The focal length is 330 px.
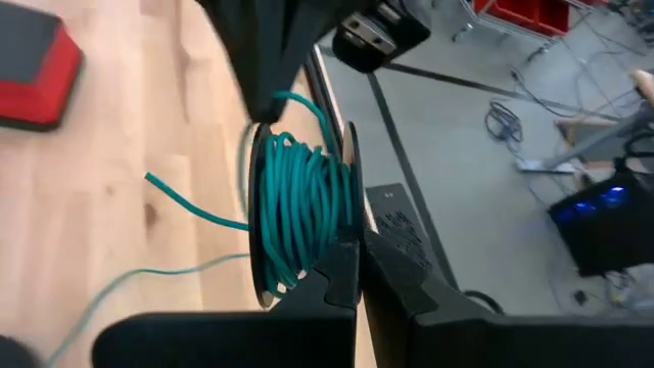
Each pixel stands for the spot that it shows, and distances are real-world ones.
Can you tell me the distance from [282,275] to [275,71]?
0.08 m

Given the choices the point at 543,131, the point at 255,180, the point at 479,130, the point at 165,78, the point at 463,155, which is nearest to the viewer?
the point at 255,180

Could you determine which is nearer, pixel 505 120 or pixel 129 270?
pixel 129 270

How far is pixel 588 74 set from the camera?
363.0 cm

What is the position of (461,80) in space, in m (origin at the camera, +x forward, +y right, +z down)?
(2.432, 0.982, -0.783)

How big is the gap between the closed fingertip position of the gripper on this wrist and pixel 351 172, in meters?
0.03

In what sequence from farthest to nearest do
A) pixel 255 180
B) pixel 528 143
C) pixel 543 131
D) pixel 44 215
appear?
pixel 543 131, pixel 528 143, pixel 44 215, pixel 255 180

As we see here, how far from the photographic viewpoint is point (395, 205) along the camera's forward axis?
28.68 inches

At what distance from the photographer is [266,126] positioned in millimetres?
133

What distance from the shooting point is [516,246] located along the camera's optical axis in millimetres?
1797

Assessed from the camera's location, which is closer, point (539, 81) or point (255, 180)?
point (255, 180)

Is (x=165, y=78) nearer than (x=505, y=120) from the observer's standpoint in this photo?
Yes

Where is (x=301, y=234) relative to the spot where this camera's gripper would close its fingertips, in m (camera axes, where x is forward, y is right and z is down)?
(0.005, -0.020, -0.002)

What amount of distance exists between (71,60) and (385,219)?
0.56m

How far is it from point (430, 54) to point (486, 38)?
3.426ft

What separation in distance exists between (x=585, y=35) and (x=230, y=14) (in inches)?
221.05

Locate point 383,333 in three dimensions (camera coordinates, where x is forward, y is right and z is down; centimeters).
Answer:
(7.6, 1.3, 3.4)

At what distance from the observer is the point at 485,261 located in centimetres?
163.8

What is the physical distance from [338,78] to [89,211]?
5.368 ft

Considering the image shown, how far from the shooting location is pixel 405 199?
751 millimetres

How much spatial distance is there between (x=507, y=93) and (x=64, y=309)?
3.08m

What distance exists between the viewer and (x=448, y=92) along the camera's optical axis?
225.9 cm

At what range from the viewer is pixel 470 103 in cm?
233.1

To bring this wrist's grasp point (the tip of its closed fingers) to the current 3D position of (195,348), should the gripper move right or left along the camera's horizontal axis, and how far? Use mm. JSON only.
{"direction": "left", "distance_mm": 25}

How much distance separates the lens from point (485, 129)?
2255mm

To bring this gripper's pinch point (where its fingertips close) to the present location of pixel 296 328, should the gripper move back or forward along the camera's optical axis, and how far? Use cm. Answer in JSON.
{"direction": "back", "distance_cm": 7.4}

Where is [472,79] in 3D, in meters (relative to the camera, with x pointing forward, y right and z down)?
(2.531, 1.109, -0.823)
